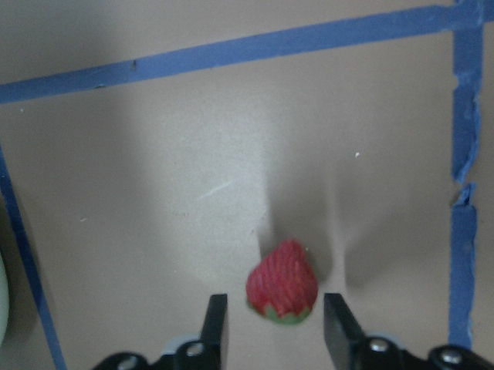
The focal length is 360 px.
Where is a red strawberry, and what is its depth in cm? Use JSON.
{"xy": [282, 284], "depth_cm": 14.7}
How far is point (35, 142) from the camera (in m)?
0.19
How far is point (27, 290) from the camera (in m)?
0.22
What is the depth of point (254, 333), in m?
0.19
